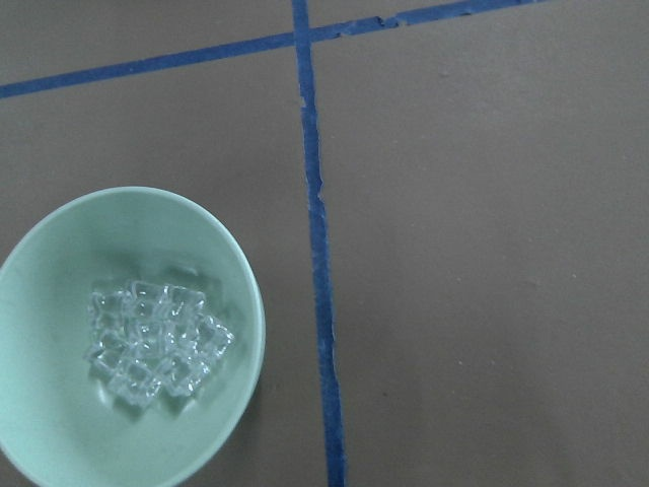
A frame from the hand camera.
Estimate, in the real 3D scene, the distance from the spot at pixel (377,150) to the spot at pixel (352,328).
101 mm

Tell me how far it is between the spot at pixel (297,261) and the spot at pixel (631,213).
175 mm

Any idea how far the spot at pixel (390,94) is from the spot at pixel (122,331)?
202 mm

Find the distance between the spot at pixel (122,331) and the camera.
256 mm

